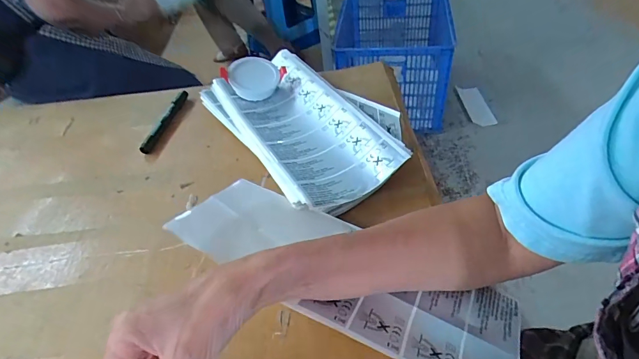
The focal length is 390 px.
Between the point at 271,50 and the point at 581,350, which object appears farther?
the point at 271,50

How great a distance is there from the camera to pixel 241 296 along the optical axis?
24.8 cm

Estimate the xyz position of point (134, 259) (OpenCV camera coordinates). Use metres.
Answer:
(-0.195, 0.084, 0.408)

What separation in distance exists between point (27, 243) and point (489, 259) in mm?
490

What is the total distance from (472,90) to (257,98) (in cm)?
193.1

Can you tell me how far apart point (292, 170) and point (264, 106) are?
0.152 m

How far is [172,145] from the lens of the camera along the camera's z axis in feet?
1.793

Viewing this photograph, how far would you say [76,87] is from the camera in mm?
1147

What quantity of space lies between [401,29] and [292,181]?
6.579 feet

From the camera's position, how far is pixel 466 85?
213.7 centimetres

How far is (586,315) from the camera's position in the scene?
61.5 centimetres

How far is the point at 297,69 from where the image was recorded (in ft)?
1.885

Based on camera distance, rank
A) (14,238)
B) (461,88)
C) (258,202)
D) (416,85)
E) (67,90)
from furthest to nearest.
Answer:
(461,88), (416,85), (67,90), (14,238), (258,202)

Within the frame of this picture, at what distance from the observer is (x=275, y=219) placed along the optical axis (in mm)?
383

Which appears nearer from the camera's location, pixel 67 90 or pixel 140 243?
pixel 140 243

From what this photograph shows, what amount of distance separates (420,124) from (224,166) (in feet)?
4.528

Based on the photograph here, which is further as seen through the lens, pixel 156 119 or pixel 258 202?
pixel 156 119

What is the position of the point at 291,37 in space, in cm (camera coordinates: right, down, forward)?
(-17.2, -85.9, 234.3)

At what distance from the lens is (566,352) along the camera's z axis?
0.400 m

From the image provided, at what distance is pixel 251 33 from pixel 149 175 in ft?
6.013

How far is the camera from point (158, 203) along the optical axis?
464mm

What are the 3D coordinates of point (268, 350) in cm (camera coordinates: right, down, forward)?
(-4.3, 14.4, 32.6)

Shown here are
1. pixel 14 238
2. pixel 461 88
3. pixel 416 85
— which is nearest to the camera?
pixel 14 238
